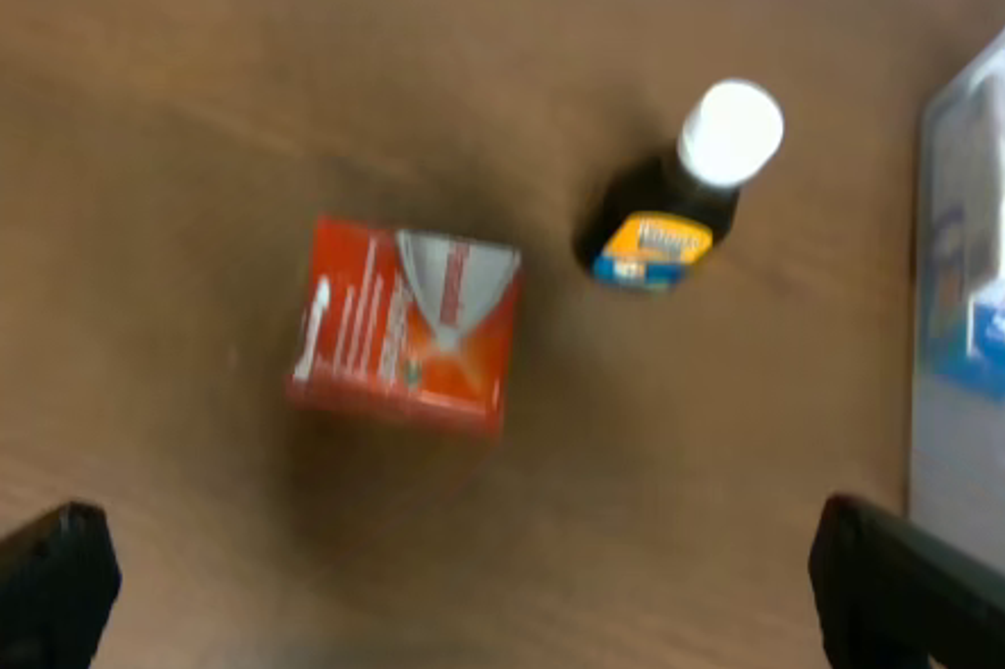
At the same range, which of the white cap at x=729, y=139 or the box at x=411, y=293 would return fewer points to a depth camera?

the white cap

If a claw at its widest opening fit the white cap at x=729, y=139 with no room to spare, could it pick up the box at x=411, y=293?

no

